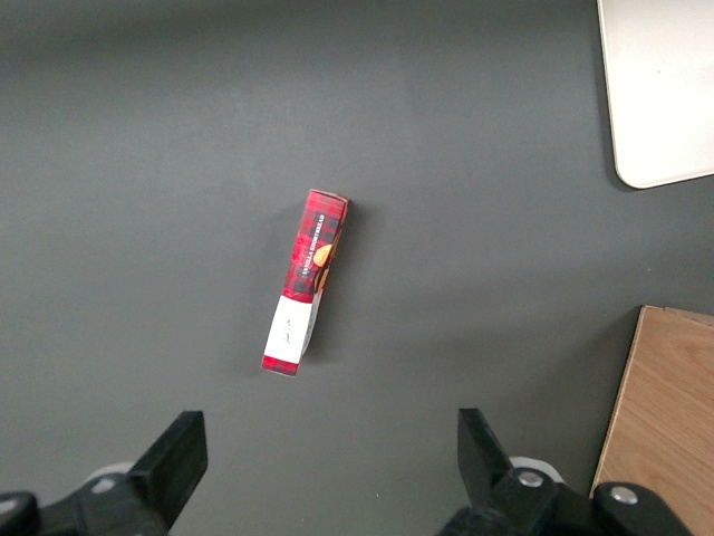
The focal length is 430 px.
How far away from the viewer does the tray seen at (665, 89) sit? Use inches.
Approximately 20.3 in
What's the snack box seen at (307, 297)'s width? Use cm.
Approximately 4.4 cm
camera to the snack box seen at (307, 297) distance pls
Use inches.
Approximately 19.0 in
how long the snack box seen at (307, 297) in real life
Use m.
Approximately 0.224 m
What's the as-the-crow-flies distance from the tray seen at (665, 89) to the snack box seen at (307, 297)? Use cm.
Approximately 49.3 cm
